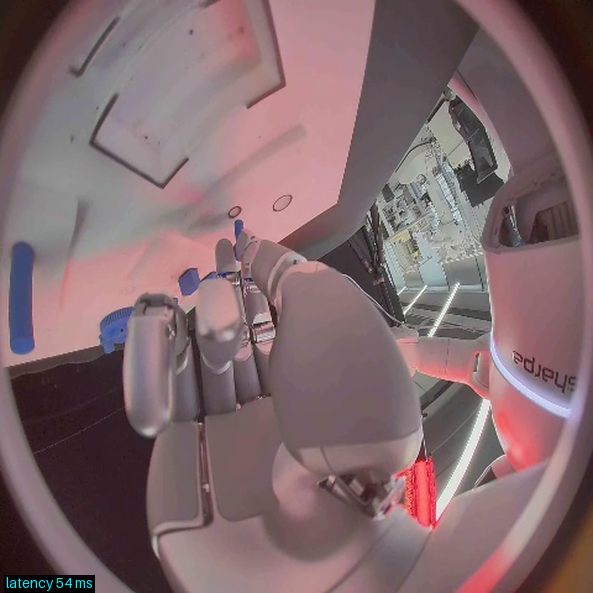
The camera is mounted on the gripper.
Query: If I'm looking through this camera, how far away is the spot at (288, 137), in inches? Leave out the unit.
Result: 3.8
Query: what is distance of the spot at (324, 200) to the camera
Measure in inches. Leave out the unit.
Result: 8.6
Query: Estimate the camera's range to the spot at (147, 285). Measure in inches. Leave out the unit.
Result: 5.4
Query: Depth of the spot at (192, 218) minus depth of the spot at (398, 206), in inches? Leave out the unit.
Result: -94.8
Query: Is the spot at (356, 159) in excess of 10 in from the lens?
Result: No
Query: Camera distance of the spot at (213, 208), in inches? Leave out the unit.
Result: 4.5
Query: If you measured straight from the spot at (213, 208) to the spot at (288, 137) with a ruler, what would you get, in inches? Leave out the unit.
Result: 2.8
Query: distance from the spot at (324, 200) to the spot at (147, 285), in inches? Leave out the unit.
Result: 9.3
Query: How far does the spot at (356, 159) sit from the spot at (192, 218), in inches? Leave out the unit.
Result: 7.1
